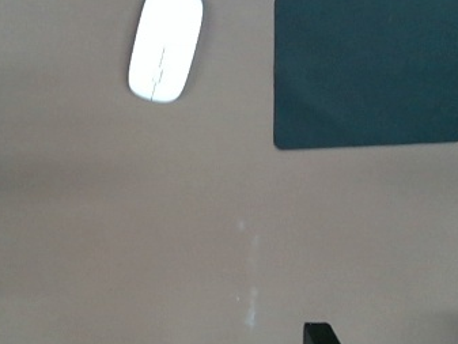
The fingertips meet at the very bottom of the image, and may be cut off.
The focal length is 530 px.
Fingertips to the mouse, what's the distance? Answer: 15.4 inches
